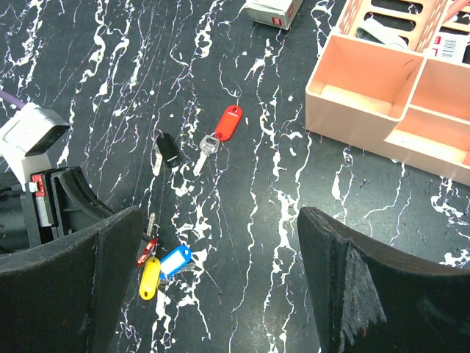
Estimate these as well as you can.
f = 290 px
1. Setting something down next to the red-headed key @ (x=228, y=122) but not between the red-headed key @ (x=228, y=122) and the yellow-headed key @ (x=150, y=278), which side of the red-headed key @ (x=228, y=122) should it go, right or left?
Right.
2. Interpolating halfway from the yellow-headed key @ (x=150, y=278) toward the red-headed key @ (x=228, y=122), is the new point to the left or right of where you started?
Right.
